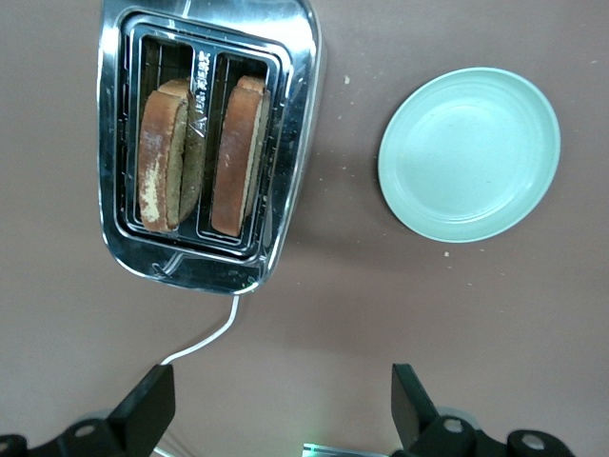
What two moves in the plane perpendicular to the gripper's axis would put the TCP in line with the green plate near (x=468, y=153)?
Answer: 19.9 centimetres to the right, 13.1 centimetres up
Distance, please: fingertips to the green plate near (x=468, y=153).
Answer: 36.8 centimetres
